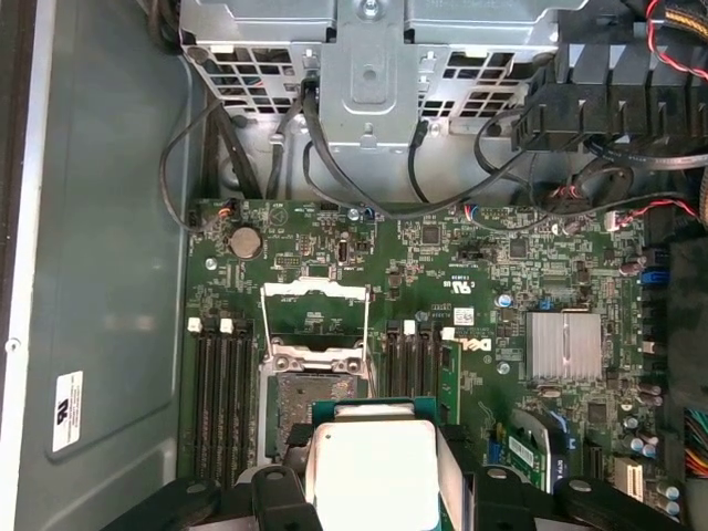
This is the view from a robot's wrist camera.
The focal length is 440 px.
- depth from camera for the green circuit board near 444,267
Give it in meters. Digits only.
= 0.291
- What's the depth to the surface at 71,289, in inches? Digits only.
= 7.1
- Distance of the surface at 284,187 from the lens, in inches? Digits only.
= 12.3
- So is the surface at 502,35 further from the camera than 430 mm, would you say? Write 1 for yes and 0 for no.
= 0
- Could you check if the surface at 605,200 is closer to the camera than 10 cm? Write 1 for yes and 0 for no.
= 0
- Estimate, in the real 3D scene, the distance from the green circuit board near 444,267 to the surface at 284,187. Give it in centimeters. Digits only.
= 12.5
